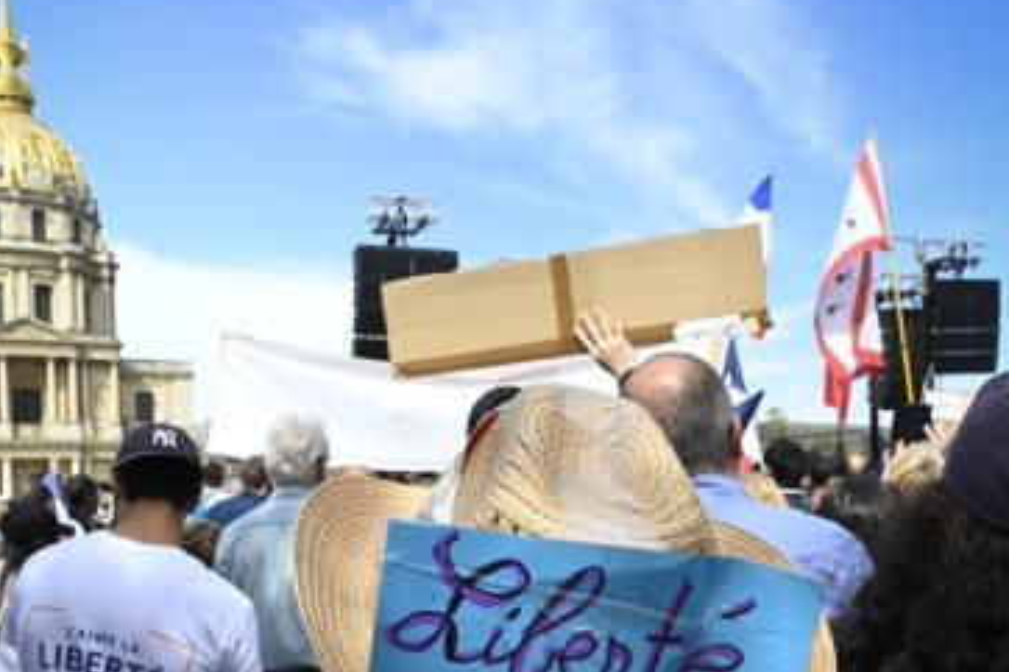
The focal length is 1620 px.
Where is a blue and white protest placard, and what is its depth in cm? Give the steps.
Location: (592, 637)
Opposite edges: (380, 609), (804, 665)
Size in pixels = √((804 − 380)² + (665 − 609)²) = 428 px
Real size ≈ 33.1 cm
Distance from the camera = focal length × real size / size in pixels = 1620 × 33.1 / 428 = 125.3 cm
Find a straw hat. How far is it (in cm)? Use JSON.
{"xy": [564, 503], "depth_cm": 128.2}
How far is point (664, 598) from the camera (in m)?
1.27
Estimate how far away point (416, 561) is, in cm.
126.1
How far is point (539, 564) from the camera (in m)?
1.25
